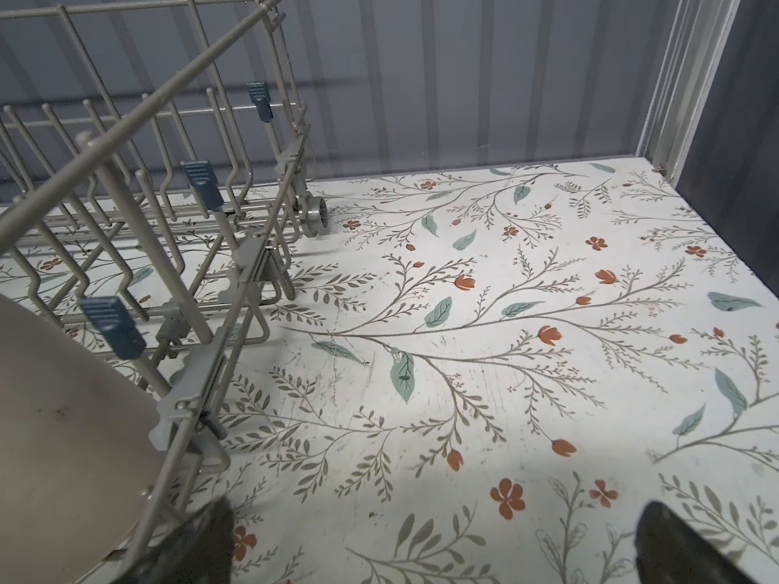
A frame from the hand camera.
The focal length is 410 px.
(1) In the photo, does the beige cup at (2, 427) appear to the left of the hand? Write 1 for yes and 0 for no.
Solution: 1
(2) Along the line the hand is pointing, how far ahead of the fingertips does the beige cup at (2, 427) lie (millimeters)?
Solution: Roughly 19 mm.
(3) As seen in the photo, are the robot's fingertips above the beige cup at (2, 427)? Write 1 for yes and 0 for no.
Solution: 0.
